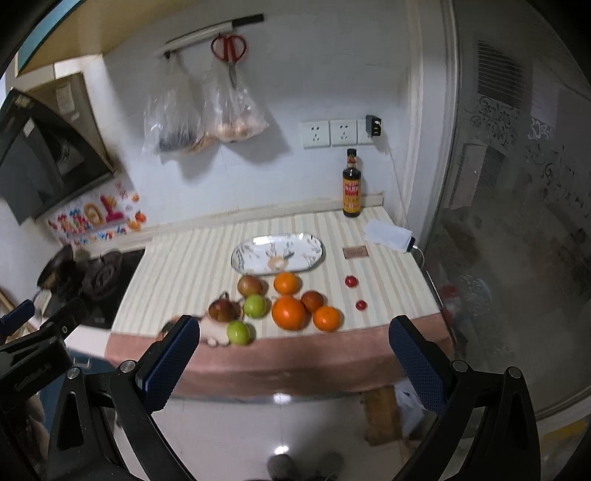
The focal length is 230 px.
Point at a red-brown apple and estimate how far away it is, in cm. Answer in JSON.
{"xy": [222, 310], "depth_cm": 51.9}
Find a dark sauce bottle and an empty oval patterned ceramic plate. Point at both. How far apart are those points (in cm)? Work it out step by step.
Dark sauce bottle: pixel (351, 185), depth ≈ 70.7 cm
Empty oval patterned ceramic plate: pixel (277, 253), depth ≈ 70.0 cm
Difference across the image ≈ 32.1 cm
Depth difference = 70.7 - 70.0 = 0.7 cm
Total distance = sqrt(difference across the image^2 + depth difference^2) = sqrt(32.1^2 + 0.7^2) = 32.1 cm
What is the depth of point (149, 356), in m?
0.076
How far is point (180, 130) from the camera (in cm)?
51.3
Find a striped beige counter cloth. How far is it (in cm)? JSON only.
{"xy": [191, 266], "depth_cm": 71.7}
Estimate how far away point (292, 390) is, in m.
0.517
